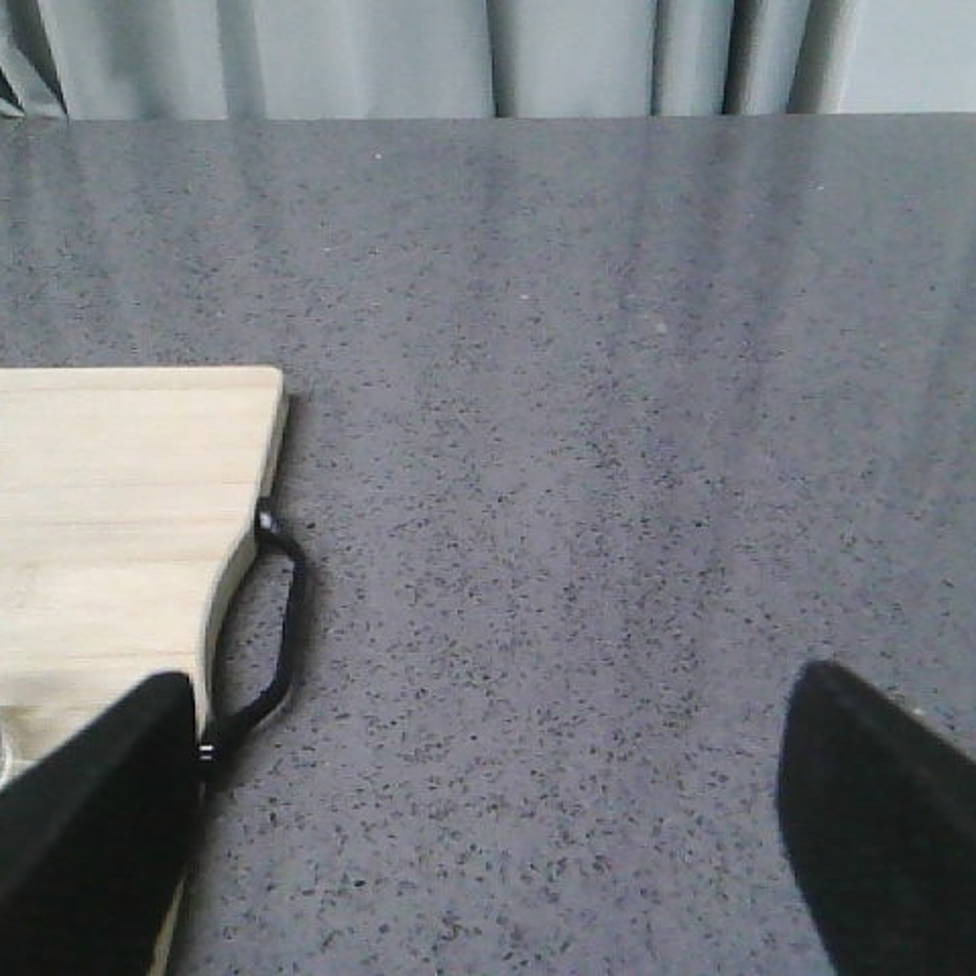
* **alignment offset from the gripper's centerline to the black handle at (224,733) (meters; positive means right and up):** (-0.081, -0.105)
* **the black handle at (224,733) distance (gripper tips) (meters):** 0.200
